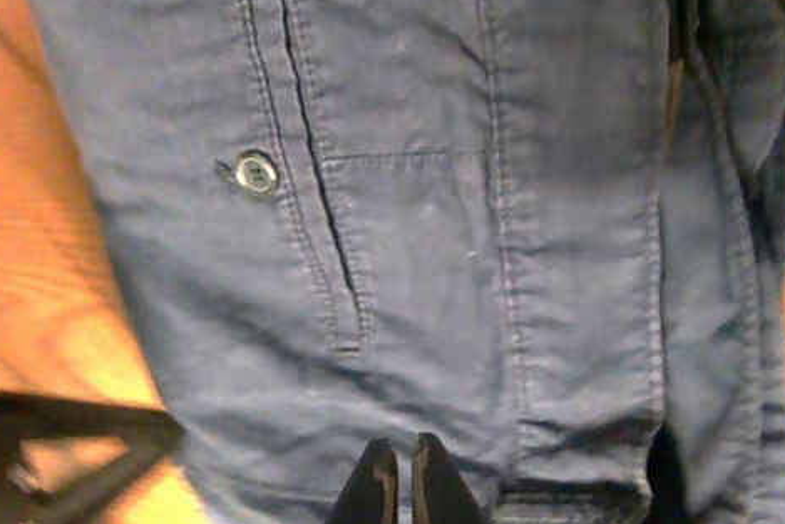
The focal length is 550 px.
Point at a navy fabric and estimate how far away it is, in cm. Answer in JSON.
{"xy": [492, 283], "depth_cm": 16.9}
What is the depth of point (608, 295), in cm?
15.6
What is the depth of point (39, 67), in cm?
27.4
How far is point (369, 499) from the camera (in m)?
0.069
